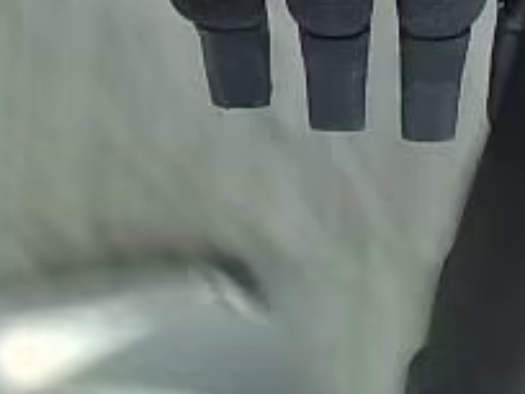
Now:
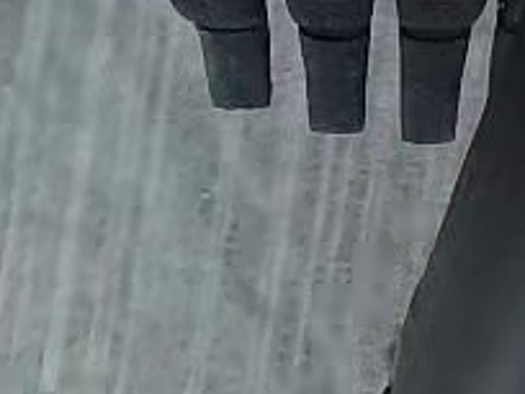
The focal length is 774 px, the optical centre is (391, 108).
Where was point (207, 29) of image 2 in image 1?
on the gripper
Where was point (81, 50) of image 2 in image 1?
out of view
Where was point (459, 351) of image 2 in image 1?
on the gripper
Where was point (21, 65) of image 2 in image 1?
out of view
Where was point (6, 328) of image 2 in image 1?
out of view
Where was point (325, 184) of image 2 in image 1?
out of view
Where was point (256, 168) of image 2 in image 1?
out of view
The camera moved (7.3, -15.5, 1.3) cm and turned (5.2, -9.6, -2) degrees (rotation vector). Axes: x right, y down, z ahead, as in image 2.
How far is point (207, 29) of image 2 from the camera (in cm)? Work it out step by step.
Match in image 1: it moves with the camera, so can't triangulate
Depth ≈ 14.7 cm
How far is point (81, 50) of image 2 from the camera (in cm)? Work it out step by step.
Match in image 1: out of view, so can't triangulate
Depth ≈ 57.0 cm
